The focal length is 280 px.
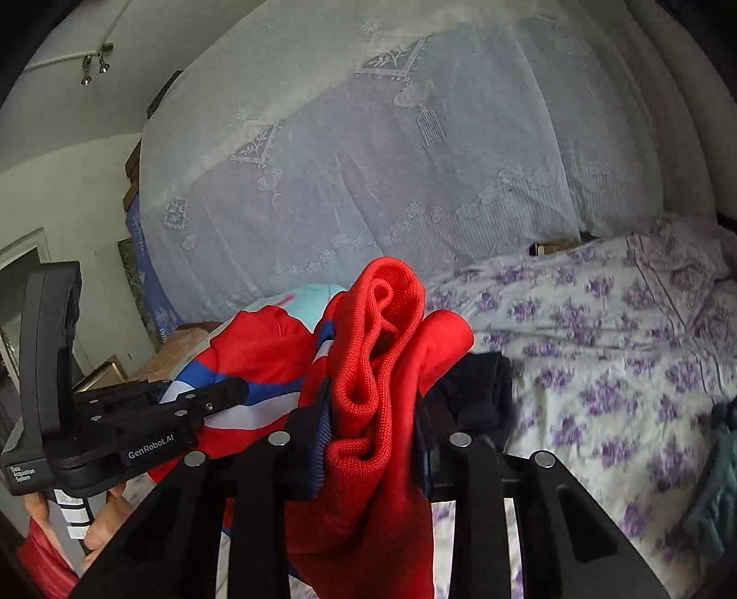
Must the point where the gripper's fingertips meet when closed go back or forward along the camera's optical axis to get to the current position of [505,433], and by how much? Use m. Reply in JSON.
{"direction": "forward", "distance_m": 0.167}

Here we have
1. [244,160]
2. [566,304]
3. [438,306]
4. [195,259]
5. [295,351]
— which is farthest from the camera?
[195,259]

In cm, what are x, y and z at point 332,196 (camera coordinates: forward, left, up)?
(66.0, 9.3, 29.2)

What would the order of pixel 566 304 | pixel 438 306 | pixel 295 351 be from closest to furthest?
1. pixel 295 351
2. pixel 566 304
3. pixel 438 306

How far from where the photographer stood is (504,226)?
0.491 meters

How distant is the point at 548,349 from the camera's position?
38.8 cm

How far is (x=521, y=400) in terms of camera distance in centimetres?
34.4

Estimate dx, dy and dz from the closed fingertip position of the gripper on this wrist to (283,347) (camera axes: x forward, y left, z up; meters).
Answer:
(0.067, 0.063, 0.013)

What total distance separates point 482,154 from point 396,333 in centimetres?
50.2

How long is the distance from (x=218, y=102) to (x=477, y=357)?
997 millimetres

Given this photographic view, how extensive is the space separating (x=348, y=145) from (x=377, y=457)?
67.1 cm

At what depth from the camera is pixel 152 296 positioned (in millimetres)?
1269

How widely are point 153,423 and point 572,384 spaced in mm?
446

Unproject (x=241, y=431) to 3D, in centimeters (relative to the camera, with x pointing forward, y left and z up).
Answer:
(14.7, 7.7, -7.0)

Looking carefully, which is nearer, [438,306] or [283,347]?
[283,347]

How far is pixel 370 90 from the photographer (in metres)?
0.498

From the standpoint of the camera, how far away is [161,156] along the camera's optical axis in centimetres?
74.8

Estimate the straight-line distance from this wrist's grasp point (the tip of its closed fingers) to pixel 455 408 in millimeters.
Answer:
246

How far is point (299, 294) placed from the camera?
735 mm

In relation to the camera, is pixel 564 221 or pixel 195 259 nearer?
pixel 564 221

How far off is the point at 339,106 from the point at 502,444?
0.736 metres

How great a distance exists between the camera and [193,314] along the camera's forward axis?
1.065 meters

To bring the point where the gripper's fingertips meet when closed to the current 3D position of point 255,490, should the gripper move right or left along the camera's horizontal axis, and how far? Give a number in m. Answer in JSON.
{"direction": "left", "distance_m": 0.029}

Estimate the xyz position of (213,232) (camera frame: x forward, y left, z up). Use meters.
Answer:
(0.825, 0.527, 0.275)

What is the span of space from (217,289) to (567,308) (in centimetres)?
107.3

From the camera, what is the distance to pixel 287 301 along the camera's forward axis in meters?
0.721
